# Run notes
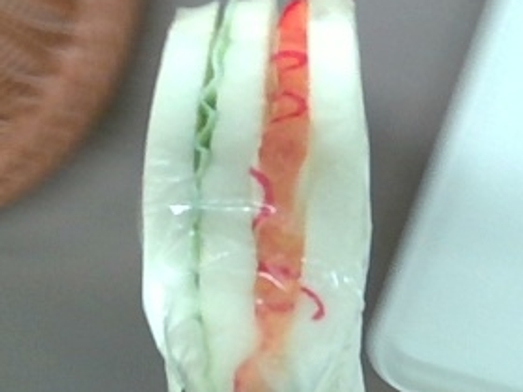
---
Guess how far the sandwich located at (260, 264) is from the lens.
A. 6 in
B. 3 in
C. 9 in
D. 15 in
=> A.
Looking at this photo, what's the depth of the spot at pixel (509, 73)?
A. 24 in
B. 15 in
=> B.
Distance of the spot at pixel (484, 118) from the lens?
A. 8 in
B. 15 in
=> B.
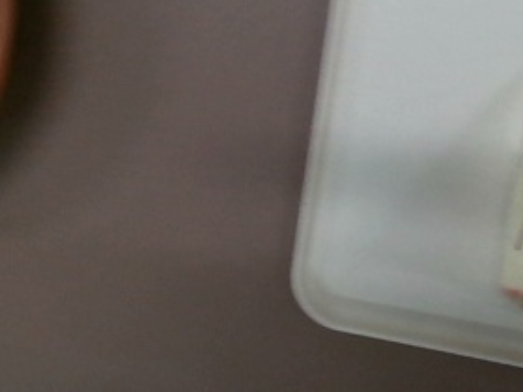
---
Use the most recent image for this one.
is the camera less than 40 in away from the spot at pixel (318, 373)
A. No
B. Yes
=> B.
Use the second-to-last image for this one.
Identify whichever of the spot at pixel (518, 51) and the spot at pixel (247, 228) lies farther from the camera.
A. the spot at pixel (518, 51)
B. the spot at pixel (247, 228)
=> A.
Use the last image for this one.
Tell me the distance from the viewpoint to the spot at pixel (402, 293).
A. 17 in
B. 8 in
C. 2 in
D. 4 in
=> A.
